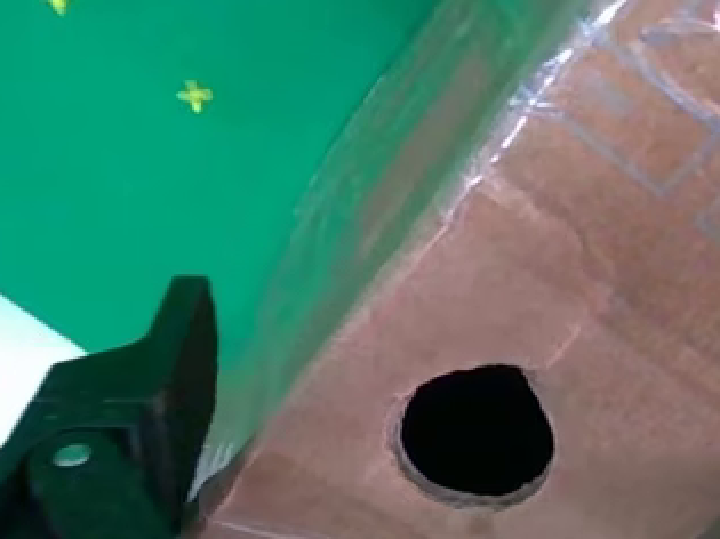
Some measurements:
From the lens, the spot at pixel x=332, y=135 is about 36 cm away.
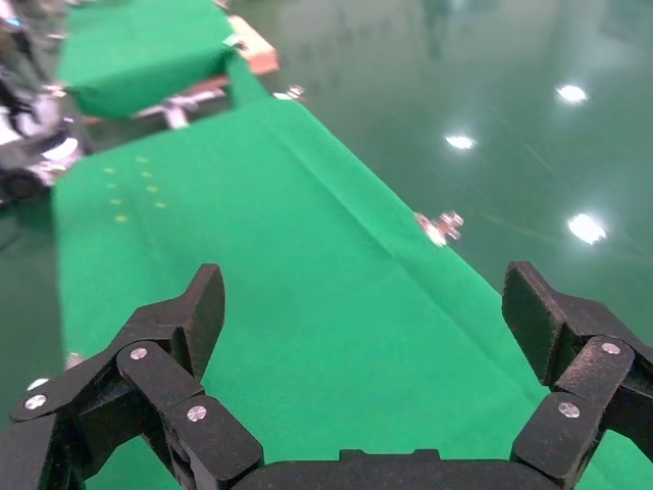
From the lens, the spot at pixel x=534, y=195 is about 70 cm away.
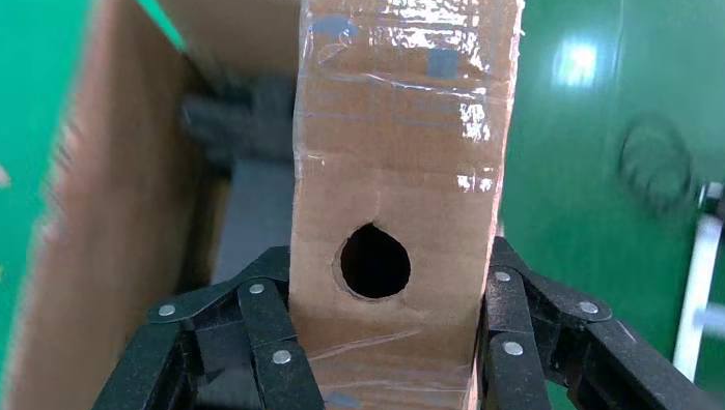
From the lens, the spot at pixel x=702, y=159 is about 53 cm away.
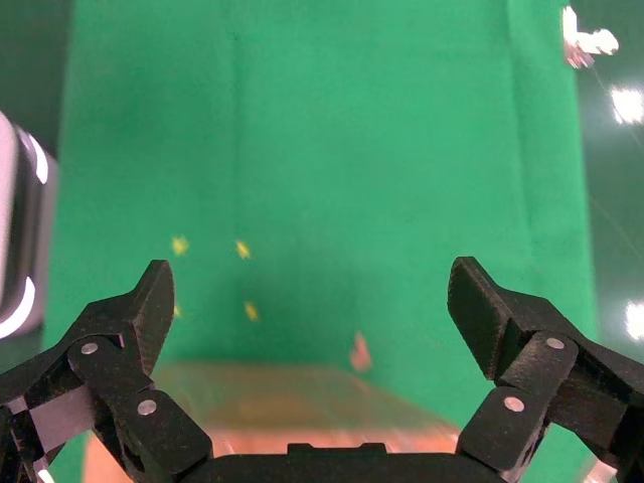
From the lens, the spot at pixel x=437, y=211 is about 47 cm away.
